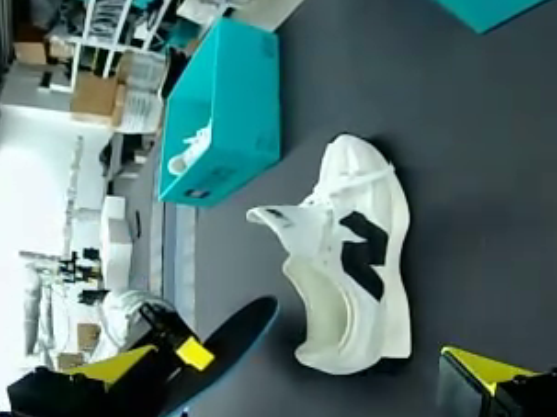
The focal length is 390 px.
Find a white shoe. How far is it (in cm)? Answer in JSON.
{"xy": [342, 237], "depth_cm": 41.2}
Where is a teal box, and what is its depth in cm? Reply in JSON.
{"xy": [228, 87], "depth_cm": 66.6}
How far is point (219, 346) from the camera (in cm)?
40.0
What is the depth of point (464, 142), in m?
0.381
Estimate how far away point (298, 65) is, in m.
0.686
